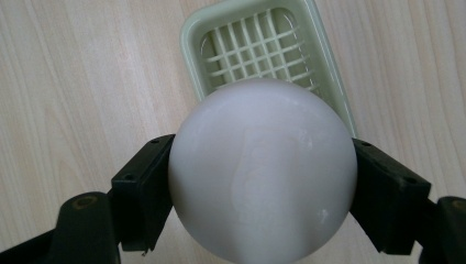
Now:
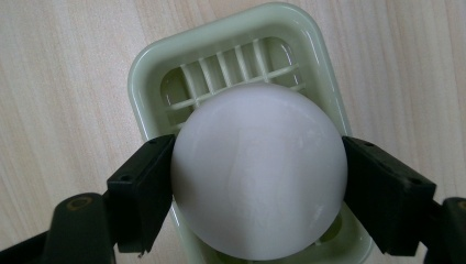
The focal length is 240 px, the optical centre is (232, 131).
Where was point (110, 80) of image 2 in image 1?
[157, 47]
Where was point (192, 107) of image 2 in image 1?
[220, 62]
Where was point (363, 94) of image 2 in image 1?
[347, 52]
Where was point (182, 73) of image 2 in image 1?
[214, 36]
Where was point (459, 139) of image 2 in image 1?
[421, 85]
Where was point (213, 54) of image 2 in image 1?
[238, 20]
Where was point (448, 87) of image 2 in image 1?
[411, 46]
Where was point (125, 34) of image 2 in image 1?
[169, 12]
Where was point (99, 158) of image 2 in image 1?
[147, 107]
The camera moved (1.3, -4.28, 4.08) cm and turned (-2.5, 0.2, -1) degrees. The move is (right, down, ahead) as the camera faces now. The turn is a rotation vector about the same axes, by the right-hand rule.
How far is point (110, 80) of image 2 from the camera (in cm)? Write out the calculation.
In image 1: (157, 47)
Lens distortion: small
Without the rotation = (157, 47) rotated by (2.5, -0.2, 1) degrees = (156, 34)
Parallax in x = 156 - 110 = 46 px
Pixels from centre = 156 - 232 = -76 px
Depth = (focal length * move right - pixels from centre * move ahead) / parallax = (240 * 1.3 - (-76) * 4.08) / 46 = (312 - (-310.08)) / 46 = 622.08 / 46 = 13.5 cm
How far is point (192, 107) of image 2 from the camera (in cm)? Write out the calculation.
In image 1: (220, 62)
Lens distortion: small
Without the rotation = (220, 62) rotated by (2.5, -0.2, 1) degrees = (220, 50)
Parallax in y = 50 - 107 = -57 px
Pixels from centre = 50 - 131 = -81 px
Depth = (focal length * move down - pixels from centre * move ahead) / parallax = (240 * (-4.28) - (-81) * 4.08) / (-57) = (-1027.2 - (-330.48)) / (-57) = -696.72 / (-57) = 12.2 cm
